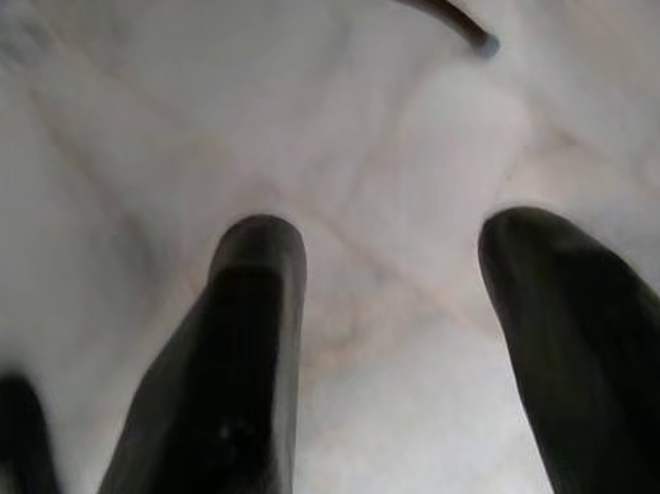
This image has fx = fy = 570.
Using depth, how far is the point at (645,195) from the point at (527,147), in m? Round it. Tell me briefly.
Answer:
They're about 0.15 metres apart.
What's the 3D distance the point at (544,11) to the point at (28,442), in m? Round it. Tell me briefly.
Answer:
Around 0.79 metres.
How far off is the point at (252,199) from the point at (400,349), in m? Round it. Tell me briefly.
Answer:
They're about 0.24 metres apart.
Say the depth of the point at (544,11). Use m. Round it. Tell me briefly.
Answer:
0.70 metres, roughly.
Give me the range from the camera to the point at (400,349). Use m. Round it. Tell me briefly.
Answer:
I'd say 0.64 metres.
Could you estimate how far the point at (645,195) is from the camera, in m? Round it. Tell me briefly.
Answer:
0.67 metres from the camera.
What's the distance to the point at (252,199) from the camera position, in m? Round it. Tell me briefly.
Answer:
The depth is 0.65 metres.
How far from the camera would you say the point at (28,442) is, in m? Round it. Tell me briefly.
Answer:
Close to 0.62 metres.
